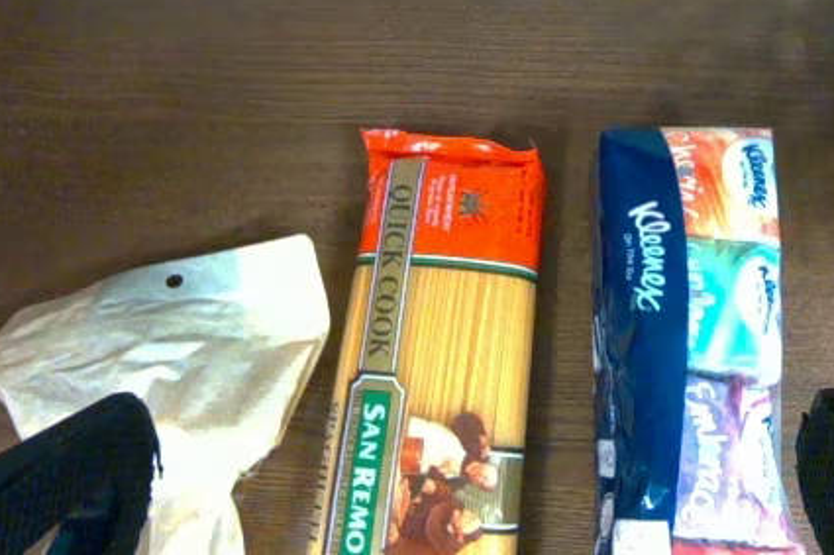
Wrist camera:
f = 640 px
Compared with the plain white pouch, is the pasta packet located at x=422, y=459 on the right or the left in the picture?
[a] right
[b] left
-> [a]
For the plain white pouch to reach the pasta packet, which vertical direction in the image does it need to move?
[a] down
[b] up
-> [a]
